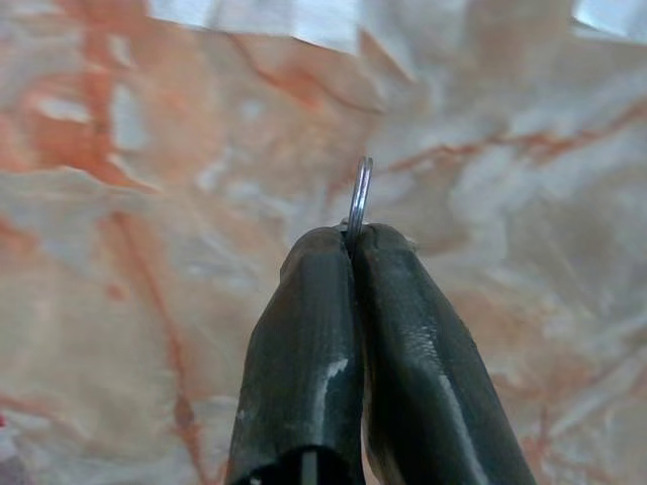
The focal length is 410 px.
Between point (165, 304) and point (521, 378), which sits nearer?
point (165, 304)

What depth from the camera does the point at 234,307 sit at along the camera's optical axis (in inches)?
10.65

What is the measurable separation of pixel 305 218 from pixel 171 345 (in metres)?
0.131

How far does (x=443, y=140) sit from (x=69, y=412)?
0.321 meters

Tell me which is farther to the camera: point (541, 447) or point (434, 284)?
point (541, 447)

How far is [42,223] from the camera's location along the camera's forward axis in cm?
23.0

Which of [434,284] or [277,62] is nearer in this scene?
[434,284]

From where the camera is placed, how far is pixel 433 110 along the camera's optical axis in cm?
22.0

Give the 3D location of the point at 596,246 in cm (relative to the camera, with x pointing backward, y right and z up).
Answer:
(-27.8, 18.8, -0.4)

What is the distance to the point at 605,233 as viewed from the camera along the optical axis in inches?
10.75

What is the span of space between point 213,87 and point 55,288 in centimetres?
16.0

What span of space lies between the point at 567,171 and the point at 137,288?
10.81 inches

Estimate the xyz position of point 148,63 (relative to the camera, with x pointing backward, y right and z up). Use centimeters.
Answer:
(-19.5, -8.4, 8.5)

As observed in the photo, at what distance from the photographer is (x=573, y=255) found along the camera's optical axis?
0.280 m

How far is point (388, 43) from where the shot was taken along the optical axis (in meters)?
0.200

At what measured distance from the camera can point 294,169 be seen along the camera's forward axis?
23.0cm

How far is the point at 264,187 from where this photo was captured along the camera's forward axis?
23.3 centimetres
